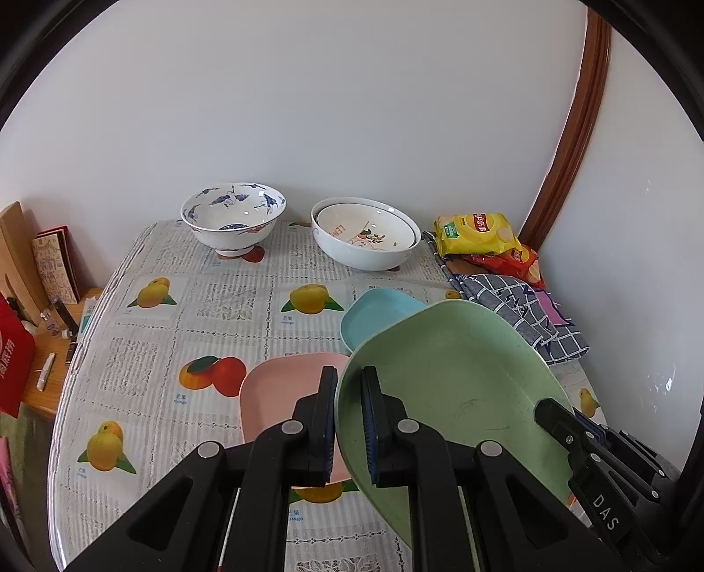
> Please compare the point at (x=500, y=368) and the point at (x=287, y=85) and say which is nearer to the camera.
Should be the point at (x=500, y=368).
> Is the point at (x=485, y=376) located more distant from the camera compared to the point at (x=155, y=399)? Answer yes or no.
No
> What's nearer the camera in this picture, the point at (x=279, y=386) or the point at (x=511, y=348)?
I'd say the point at (x=511, y=348).
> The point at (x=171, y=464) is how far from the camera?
Depth: 20 centimetres.
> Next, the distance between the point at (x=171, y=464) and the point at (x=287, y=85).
Around 58 centimetres.
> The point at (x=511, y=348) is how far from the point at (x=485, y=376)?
Somewhere around 3 centimetres.
